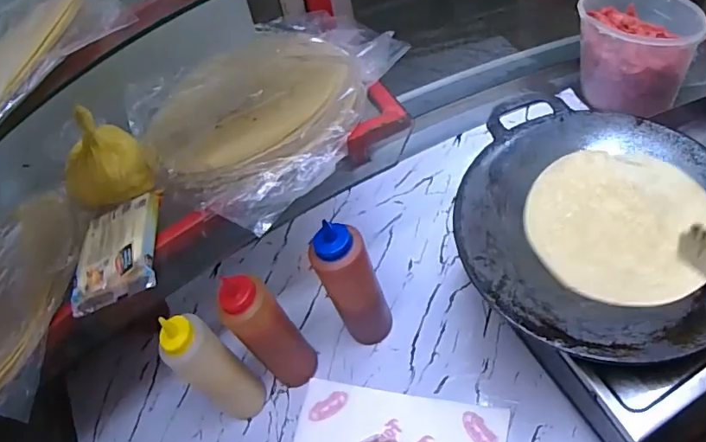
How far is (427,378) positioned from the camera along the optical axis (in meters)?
0.613

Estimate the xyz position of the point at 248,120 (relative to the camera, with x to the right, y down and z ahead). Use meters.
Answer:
(-0.107, -0.099, 0.512)

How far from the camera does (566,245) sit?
51.1 centimetres

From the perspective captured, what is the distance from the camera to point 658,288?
46.4 cm

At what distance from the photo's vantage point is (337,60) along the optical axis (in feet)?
1.725

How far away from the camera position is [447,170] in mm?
819

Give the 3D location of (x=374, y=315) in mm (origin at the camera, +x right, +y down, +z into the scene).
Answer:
(25, 107, 605)

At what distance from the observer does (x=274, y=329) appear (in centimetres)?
57.3

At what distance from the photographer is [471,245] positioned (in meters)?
0.521

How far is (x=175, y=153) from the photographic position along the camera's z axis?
0.505m

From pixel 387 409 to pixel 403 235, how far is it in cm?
25.4

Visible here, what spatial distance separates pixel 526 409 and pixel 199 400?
0.440 meters

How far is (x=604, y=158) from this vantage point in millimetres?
572

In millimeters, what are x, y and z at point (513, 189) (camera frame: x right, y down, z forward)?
(173, -36, 564)
